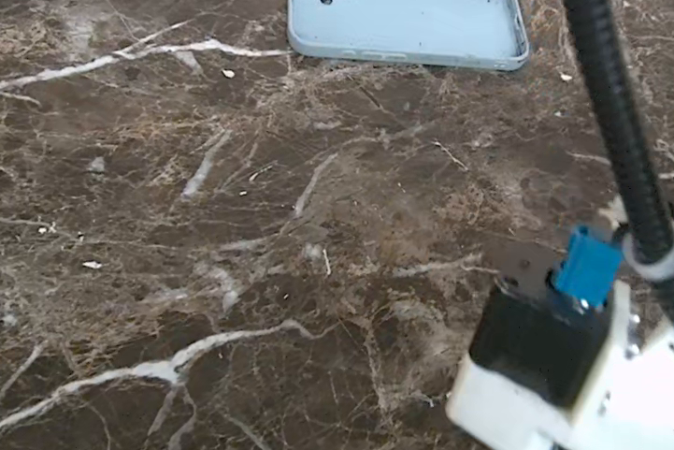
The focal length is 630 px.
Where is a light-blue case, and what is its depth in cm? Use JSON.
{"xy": [394, 10], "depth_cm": 39.6}
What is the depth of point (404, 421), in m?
0.269
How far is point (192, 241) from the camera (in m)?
0.292
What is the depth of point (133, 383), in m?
0.256
